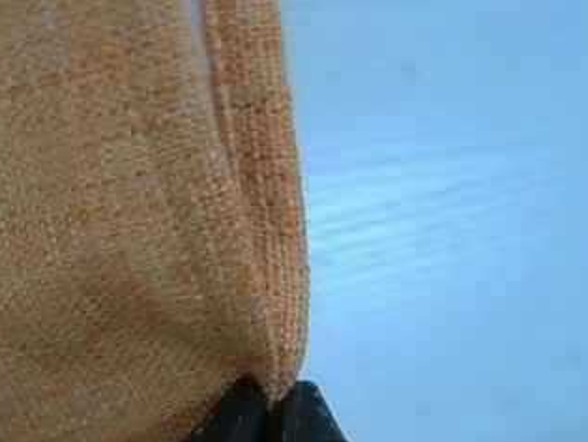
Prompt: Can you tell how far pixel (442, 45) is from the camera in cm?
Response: The depth of pixel (442, 45) is 23.0 cm.

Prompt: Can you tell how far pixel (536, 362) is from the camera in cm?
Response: The depth of pixel (536, 362) is 22.9 cm.

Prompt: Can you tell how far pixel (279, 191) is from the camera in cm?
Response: The depth of pixel (279, 191) is 16.4 cm.

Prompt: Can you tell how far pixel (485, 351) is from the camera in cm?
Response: The depth of pixel (485, 351) is 22.5 cm.

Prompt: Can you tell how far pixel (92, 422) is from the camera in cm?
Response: The depth of pixel (92, 422) is 15.0 cm.

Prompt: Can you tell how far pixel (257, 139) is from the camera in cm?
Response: The depth of pixel (257, 139) is 16.4 cm.

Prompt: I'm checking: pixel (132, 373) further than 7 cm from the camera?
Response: yes

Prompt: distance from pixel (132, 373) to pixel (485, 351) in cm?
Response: distance from pixel (132, 373) to pixel (485, 351) is roughly 12.0 cm

